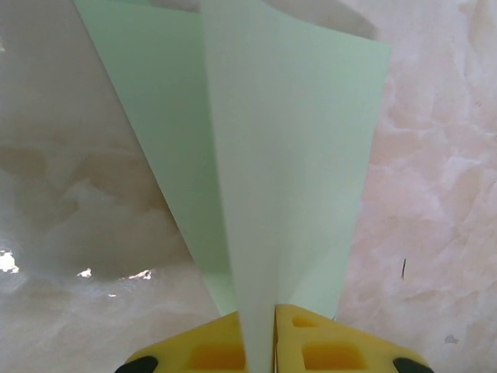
<question>Along the gripper's pointing direction, how far is the fingertip plane from the paper plane seen at x=289, y=150? Measure in inches. Answer in JSON.</question>
<answer>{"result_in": 1.3}</answer>
<question>Where do I need to move, side to side and up and down, to be pointing at the paper plane seen at x=289, y=150? Measure in inches. Answer in JSON. Use signs: + is right and up.</question>
<answer>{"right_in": 0.1, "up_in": 1.4}</answer>
